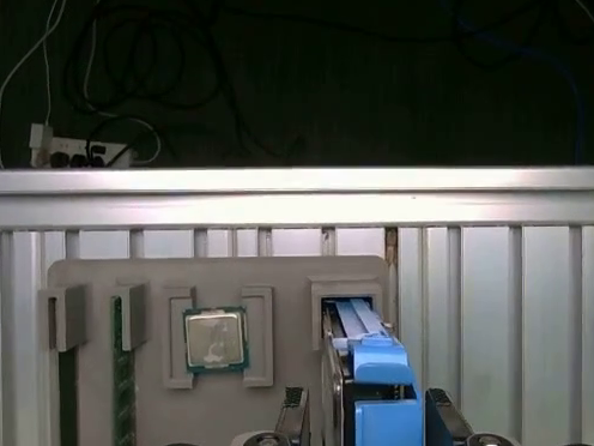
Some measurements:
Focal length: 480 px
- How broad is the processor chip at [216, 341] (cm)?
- 3.5 centimeters
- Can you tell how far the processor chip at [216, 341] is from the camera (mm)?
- 275 millimeters
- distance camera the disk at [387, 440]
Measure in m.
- 0.139 meters
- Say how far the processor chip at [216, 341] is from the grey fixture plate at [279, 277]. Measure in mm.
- 52 millimeters
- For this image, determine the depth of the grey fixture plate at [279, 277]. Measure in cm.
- 28.8 centimeters
